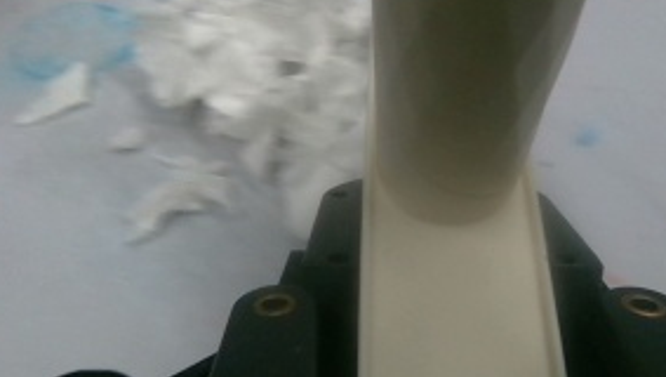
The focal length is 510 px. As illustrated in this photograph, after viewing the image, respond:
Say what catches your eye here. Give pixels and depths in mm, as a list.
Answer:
- cream block (462, 352): 69 mm

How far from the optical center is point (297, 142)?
0.193m

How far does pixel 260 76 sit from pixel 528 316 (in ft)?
0.533

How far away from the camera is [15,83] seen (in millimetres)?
211

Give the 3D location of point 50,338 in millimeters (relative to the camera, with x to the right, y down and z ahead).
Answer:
(-82, 44, 157)

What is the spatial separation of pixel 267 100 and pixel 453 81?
0.143m

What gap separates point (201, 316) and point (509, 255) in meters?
0.109

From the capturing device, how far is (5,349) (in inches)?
6.13

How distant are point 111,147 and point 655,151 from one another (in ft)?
0.678

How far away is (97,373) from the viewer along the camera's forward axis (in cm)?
6.6

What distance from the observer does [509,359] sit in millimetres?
68

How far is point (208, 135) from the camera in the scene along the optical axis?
7.71 inches

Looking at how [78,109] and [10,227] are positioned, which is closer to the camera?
[10,227]

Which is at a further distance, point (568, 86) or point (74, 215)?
point (568, 86)

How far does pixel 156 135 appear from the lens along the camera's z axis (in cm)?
19.7

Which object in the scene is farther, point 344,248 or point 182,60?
point 182,60

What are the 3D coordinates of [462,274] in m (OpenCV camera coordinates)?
(0.020, 0.013, 0.077)

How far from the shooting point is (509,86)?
0.067 metres
